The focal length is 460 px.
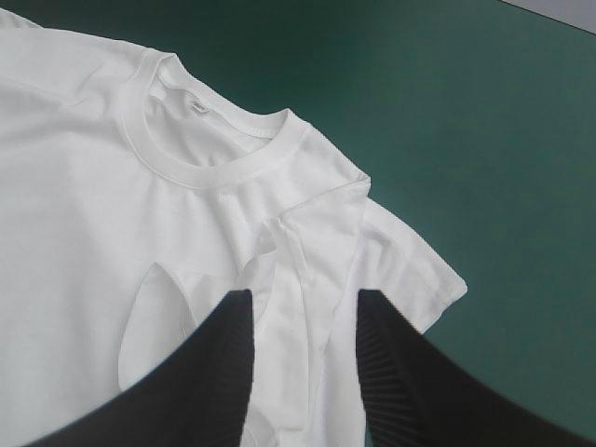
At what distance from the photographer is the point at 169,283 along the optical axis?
364 millimetres

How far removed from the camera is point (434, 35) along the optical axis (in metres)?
0.516

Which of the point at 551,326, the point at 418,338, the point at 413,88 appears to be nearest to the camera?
the point at 418,338

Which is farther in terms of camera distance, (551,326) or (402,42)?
(402,42)

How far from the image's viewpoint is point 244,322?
0.343 ft

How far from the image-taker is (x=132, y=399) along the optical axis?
7.2 cm

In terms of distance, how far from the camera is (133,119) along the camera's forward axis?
421 mm

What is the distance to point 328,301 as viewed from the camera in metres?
0.354

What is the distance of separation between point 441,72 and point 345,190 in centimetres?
19.2

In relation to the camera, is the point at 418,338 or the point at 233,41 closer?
the point at 418,338

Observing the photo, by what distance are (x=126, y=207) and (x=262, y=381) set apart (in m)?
0.184

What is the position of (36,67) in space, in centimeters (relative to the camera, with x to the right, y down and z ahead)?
(-22.5, -11.6, 40.2)

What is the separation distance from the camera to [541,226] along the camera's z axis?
407 millimetres

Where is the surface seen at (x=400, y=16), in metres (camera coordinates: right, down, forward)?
(0.118, -0.212, 0.528)

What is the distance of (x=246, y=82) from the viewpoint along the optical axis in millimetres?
469

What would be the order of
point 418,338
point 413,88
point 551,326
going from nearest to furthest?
1. point 418,338
2. point 551,326
3. point 413,88

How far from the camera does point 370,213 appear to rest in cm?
39.4

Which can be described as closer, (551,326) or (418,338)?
(418,338)

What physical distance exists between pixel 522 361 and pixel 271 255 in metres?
0.207

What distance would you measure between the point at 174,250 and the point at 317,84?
0.732ft

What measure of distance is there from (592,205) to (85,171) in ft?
1.490

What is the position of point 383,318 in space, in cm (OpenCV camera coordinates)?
(1.9, 2.5, 10.0)

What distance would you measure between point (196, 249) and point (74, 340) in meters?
0.109
